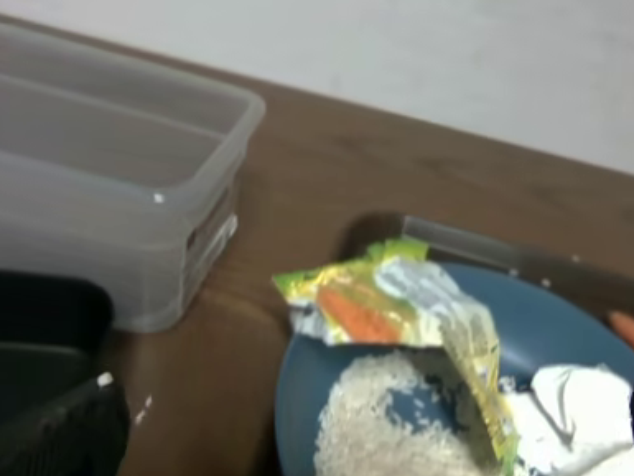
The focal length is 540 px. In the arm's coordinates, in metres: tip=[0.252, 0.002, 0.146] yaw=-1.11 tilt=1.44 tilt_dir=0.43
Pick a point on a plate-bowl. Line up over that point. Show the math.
Plate-bowl: at (344, 363)
Going straight down, the gripper lands: below the picture
Error right in the picture ≈ 0.016 m
Error up in the picture ≈ 0.131 m
Picture right, in the arm's axes = (cos(yaw), sin(yaw)) = (cos(-1.11), sin(-1.11)) = (0.445, -0.896)
Picture up, in the arm's axes = (-sin(yaw), cos(yaw)) = (0.896, 0.445)
Move = error right · picture right + error up · picture up = 0.016 · (0.445, -0.896) + 0.131 · (0.896, 0.445) = (0.124, 0.044) m
New position = tip + move = (0.252, 0.002) + (0.124, 0.044) = (0.376, 0.046) m
Distance to move = √(0.124² + 0.044²) = 0.132 m
Lined up before the move (within 0.02 m)? 0.132 ≥ 0.02, so no
